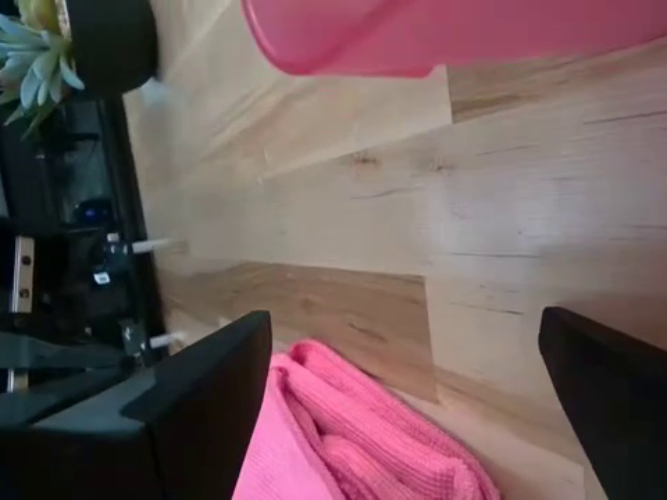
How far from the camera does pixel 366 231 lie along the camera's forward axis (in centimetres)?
16.4

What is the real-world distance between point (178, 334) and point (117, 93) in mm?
229

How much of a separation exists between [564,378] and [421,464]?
0.068 m

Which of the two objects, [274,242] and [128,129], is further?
[128,129]

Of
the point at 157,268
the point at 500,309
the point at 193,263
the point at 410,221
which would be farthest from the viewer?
the point at 157,268

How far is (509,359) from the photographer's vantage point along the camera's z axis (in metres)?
0.118

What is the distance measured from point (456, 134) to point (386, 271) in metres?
0.056

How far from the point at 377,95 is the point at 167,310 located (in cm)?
40.6

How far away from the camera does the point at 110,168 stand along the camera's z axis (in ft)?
1.687

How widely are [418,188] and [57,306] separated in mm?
246

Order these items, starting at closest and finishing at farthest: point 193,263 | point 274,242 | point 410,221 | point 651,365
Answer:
point 651,365 < point 410,221 < point 274,242 < point 193,263

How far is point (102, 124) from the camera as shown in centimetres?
51.6

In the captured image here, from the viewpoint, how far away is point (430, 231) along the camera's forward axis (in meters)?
0.136

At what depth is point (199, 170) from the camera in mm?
317

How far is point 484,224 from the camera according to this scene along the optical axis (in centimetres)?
11.8

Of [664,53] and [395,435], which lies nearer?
[664,53]

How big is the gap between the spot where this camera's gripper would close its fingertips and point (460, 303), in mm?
29

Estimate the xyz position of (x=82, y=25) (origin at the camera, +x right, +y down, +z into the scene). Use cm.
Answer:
(-16.8, -15.1, 31.5)

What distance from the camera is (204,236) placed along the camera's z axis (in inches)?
13.04

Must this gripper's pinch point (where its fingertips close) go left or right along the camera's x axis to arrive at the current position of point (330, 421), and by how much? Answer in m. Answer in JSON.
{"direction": "left", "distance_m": 0.021}

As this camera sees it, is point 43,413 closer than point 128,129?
Yes

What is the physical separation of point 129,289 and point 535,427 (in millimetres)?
486

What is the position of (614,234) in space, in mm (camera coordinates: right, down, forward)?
(59, -3, 89)

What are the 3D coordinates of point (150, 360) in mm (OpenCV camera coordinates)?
(-206, 126, 526)

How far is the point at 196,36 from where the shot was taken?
27.6cm

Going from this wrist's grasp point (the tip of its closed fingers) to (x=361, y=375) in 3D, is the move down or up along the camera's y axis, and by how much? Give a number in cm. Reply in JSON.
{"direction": "down", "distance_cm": 3.1}

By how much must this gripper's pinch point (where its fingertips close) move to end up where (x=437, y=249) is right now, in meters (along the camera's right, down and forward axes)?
(0.012, -0.019, 0.027)
